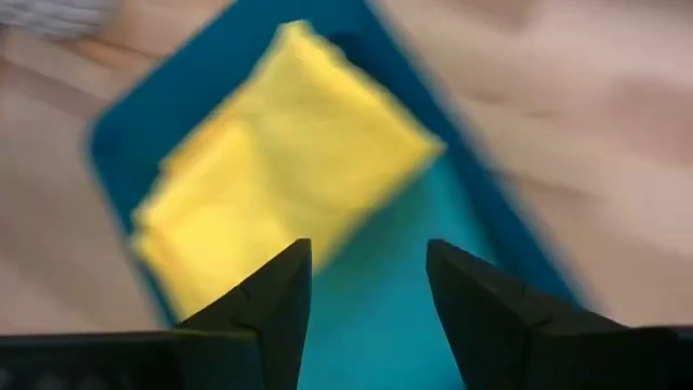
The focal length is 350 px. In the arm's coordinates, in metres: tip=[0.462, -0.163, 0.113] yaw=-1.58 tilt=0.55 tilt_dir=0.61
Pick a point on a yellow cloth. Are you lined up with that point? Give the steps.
Yellow cloth: pixel (309, 146)
Where the gripper would land: (424, 239)
Offset right in the image ~ -0.048 m
Offset up in the image ~ 0.048 m
Image right, in the arm's axes = (cos(yaw), sin(yaw)) = (cos(-1.58), sin(-1.58)) = (-0.009, -1.000)
Image up, in the arm's axes = (-sin(yaw), cos(yaw)) = (1.000, -0.009)
Move = offset right * image right + offset up * image up = -0.048 * (-0.009, -1.000) + 0.048 * (1.000, -0.009) = (0.048, 0.048) m
Target = tip + move = (0.462, -0.163) + (0.048, 0.048) = (0.510, -0.115) m
Distance to move = sqrt(0.048**2 + 0.048**2) = 0.068 m
Lined up (within 0.02 m)? 0.068 >= 0.02, so no
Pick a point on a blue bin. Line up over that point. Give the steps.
Blue bin: pixel (376, 345)
Where the gripper would land: (424, 239)
Offset right in the image ~ -0.031 m
Offset up in the image ~ -0.067 m
Image right, in the arm's axes = (cos(yaw), sin(yaw)) = (cos(-1.58), sin(-1.58)) = (-0.009, -1.000)
Image up, in the arm's axes = (-sin(yaw), cos(yaw)) = (1.000, -0.009)
Move = offset right * image right + offset up * image up = -0.031 * (-0.009, -1.000) + (-0.067) * (1.000, -0.009) = (-0.067, 0.032) m
Target = tip + move = (0.462, -0.163) + (-0.067, 0.032) = (0.395, -0.131) m
Distance to move = sqrt((-0.067)**2 + 0.032**2) = 0.074 m
Lined up already (within 0.02 m)? 0.074 >= 0.02, so no
